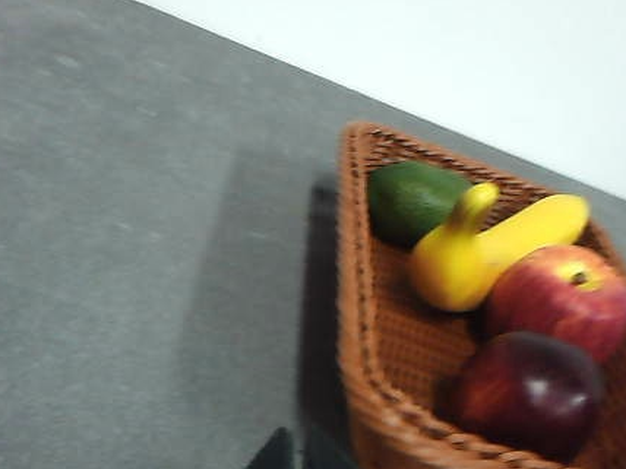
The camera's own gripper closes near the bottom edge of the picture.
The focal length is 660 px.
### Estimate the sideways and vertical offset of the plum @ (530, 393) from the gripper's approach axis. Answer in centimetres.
Right: 9.7 centimetres / down: 7.1 centimetres

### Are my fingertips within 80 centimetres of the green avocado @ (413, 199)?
Yes

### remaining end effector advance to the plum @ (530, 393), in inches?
~5.7 inches

